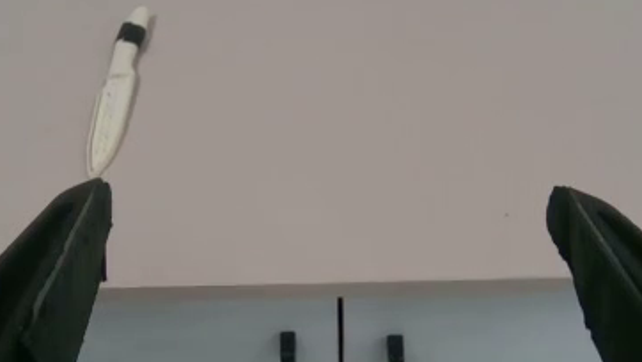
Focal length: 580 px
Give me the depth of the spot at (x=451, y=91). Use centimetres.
47.7 centimetres
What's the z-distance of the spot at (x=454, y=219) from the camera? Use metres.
0.390 metres
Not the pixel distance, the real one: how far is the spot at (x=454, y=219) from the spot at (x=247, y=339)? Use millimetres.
180 millimetres
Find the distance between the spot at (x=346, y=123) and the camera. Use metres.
0.457 metres
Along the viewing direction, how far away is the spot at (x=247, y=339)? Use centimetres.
43.5 centimetres
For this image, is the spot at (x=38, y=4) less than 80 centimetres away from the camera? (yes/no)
Yes
